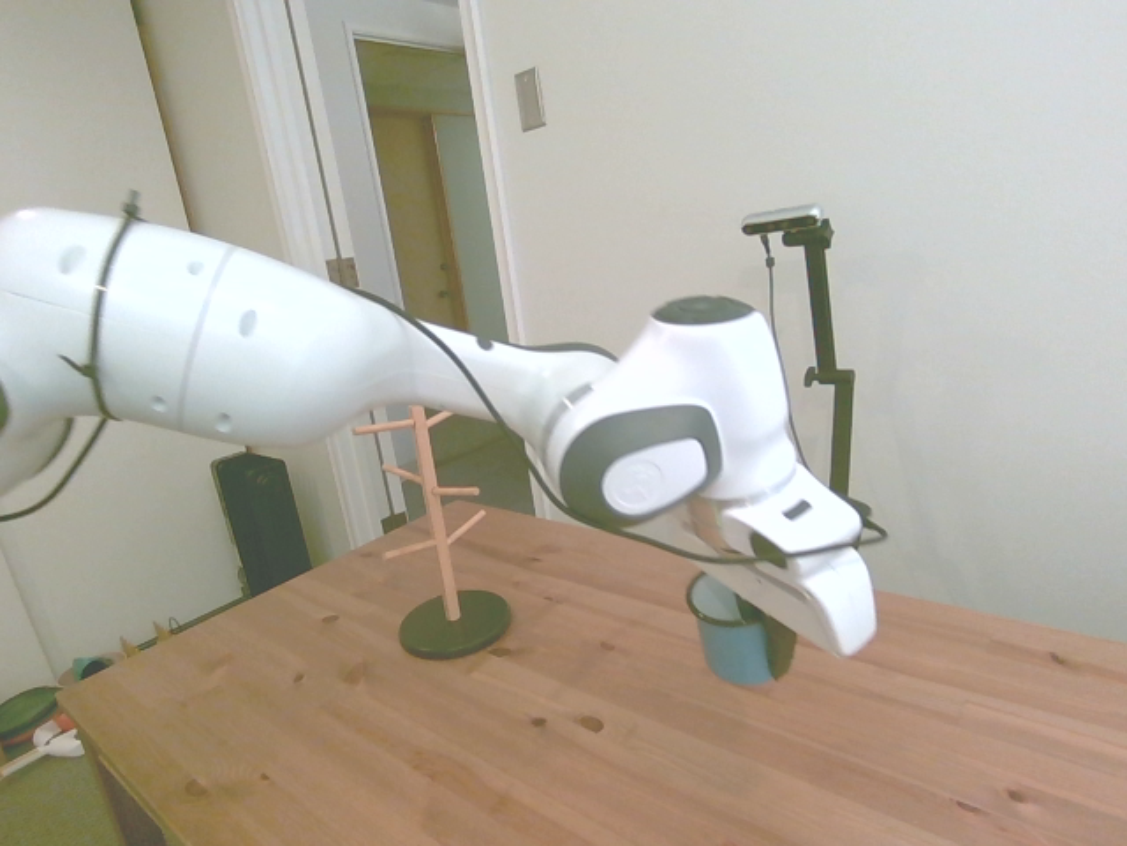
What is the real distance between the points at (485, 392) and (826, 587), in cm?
27.5
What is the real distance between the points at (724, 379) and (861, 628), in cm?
19.9
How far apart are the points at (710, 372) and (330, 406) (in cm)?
23.1
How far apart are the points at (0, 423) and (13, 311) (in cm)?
5.5
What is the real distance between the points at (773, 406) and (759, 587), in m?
0.157
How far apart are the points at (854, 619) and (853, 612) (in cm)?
0.6
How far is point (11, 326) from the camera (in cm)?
33.0
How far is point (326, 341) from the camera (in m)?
0.375
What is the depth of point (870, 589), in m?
0.476
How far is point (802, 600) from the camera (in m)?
0.494
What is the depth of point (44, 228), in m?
0.340
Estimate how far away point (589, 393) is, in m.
0.458
